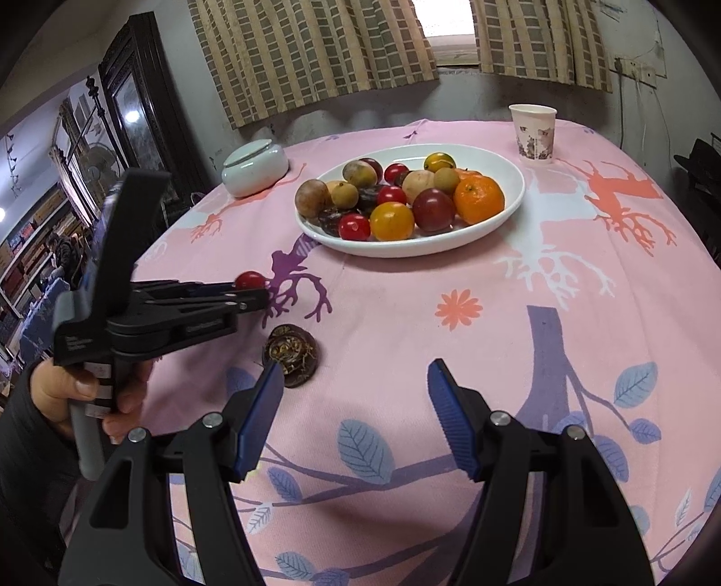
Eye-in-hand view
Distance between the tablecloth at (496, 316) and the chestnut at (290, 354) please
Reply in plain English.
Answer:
Approximately 0.140 m.
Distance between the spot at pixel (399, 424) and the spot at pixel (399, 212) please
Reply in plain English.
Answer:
Approximately 0.162 m.
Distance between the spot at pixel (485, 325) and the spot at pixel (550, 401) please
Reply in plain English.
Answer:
Approximately 0.068 m.
